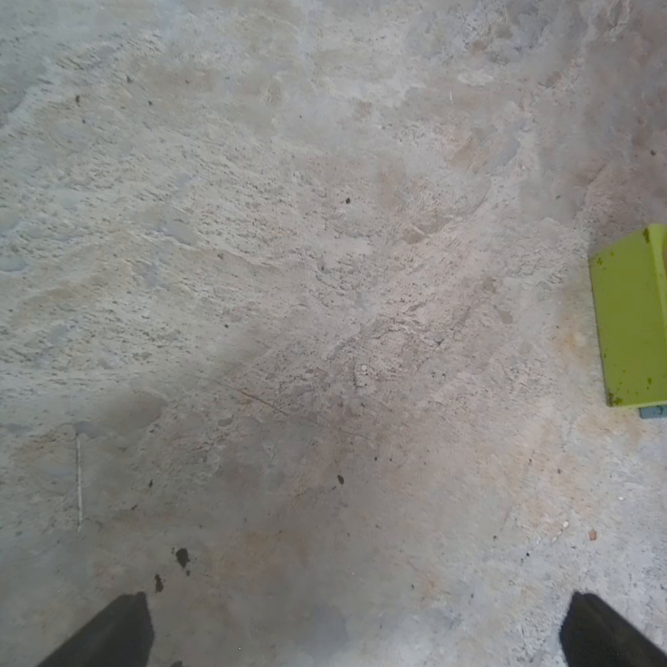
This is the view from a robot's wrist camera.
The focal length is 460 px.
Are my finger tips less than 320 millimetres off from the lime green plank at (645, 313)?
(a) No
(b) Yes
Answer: b
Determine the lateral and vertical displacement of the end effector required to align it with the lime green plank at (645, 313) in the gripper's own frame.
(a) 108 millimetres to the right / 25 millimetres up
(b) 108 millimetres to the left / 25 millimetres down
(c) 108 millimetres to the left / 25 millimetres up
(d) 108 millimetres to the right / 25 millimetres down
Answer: a
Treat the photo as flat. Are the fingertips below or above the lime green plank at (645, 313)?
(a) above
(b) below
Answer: b
